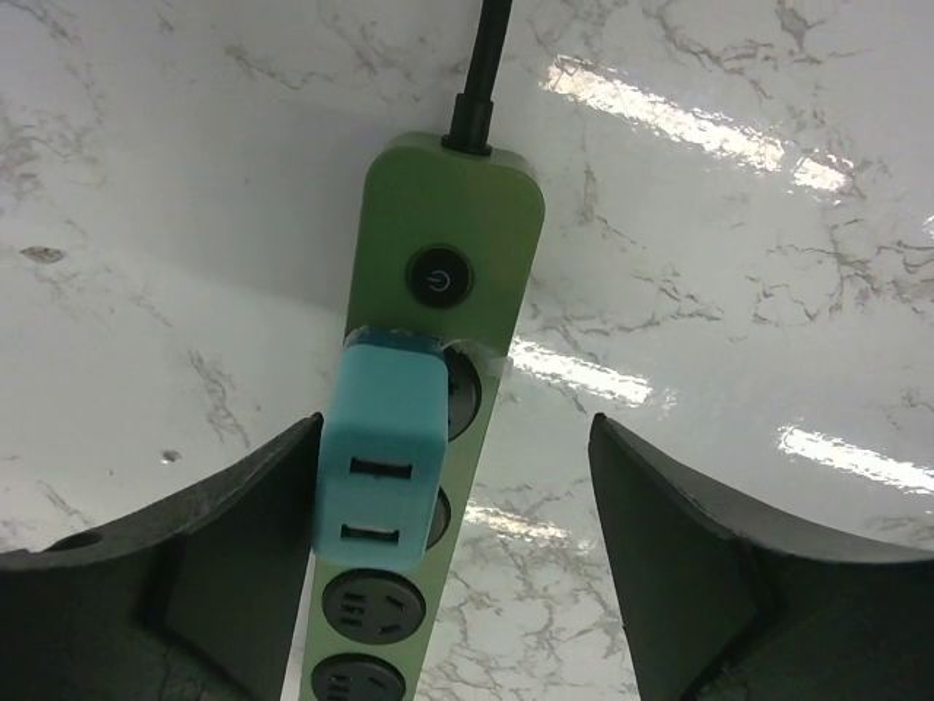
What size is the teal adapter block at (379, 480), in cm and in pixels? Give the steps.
True span ≈ 5.7 cm
Endpoints: (370, 567), (396, 333)
Span in the image = √((396 - 370)² + (567 - 333)²) = 235 px
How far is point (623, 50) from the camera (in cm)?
15.0
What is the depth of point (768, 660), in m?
0.07
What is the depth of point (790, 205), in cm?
16.6
